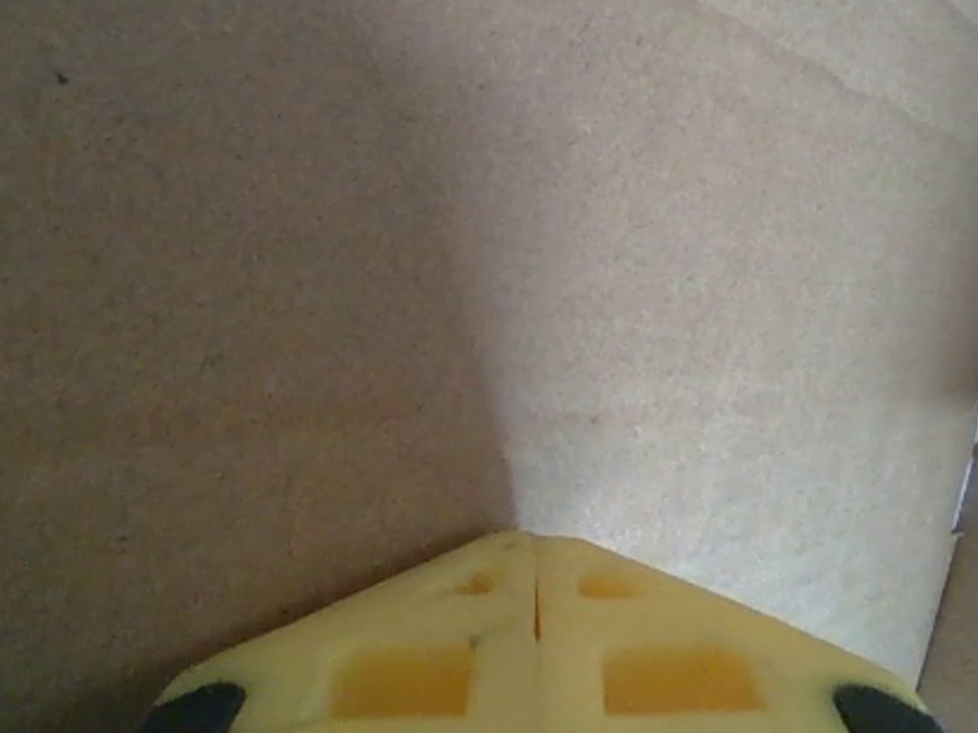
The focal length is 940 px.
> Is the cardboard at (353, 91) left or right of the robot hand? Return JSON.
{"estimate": "left"}
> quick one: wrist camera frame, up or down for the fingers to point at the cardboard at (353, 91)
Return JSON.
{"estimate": "up"}
